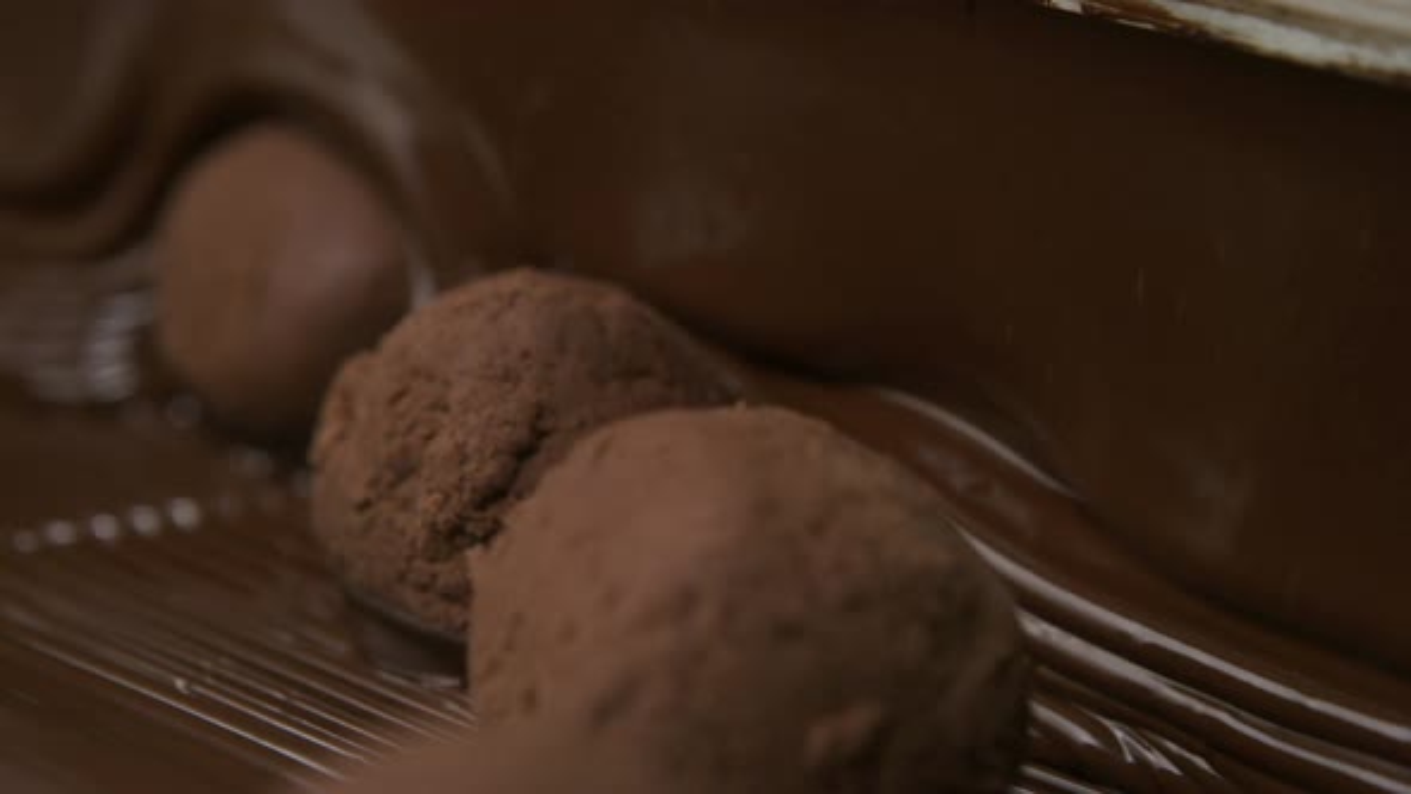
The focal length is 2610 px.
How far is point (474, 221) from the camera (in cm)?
18.8
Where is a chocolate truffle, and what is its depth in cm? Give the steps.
Location: (481, 424)
Opposite edges: (324, 544), (639, 304)
Apparent size = sqrt((639 - 324)**2 + (544 - 304)**2) = 396 px
True size ~ 2.5 cm
Depth = focal length * true size / apparent size = 2610 * 2.5 / 396 = 16.5 cm
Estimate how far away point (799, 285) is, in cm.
17.1
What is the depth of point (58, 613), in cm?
17.2
